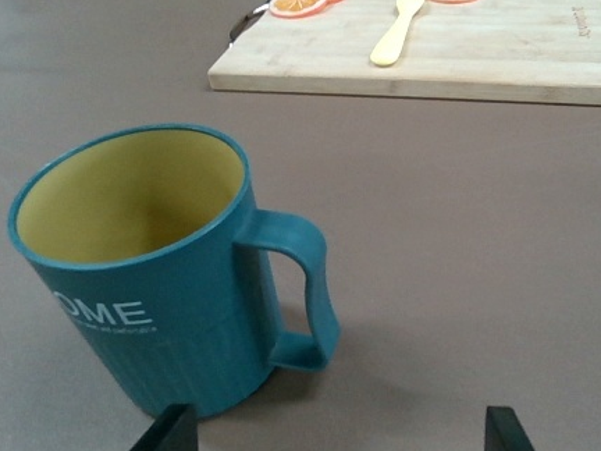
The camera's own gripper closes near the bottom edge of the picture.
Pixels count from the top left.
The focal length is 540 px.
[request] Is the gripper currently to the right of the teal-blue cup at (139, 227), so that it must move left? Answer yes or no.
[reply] yes
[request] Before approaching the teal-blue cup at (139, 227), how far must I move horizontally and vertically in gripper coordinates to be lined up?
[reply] 3.7 in to the left, 2.4 in up
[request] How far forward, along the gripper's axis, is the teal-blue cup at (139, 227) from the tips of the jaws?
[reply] 3.1 in
